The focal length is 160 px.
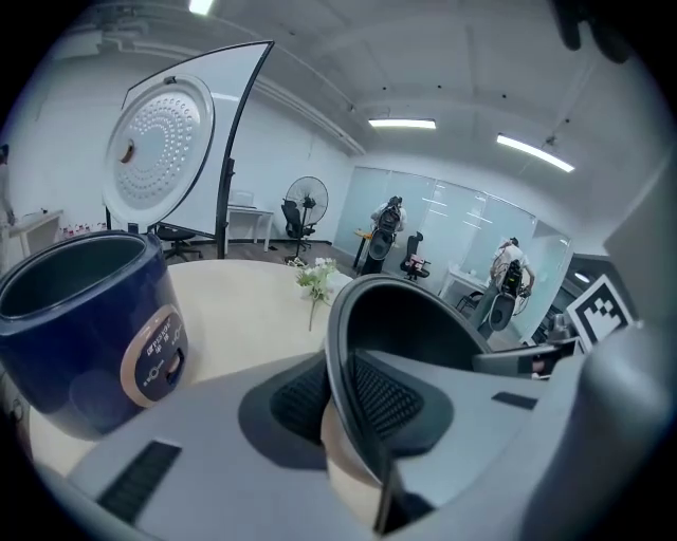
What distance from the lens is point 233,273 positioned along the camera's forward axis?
1.709 feet

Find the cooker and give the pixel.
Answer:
(85, 316)

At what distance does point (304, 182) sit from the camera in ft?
7.35

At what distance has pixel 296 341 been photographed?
1.123ft

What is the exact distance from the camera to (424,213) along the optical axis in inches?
120.93

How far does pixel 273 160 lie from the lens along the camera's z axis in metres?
2.53

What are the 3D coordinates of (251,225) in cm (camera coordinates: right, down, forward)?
(-169.9, -92.2, 280.7)

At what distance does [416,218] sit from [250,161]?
3475 millimetres

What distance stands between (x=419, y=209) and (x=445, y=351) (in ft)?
12.09

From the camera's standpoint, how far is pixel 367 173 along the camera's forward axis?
368.8cm

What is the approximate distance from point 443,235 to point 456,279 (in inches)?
54.83

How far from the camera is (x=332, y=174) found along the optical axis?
3.62 metres

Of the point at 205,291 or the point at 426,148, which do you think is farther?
the point at 426,148

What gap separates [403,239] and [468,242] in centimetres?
136.5

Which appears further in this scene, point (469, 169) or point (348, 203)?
point (348, 203)

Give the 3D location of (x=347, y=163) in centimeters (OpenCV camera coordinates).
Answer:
(23.4, -291.8, 373.7)

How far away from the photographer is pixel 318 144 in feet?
9.78

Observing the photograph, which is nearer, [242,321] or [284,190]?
[242,321]
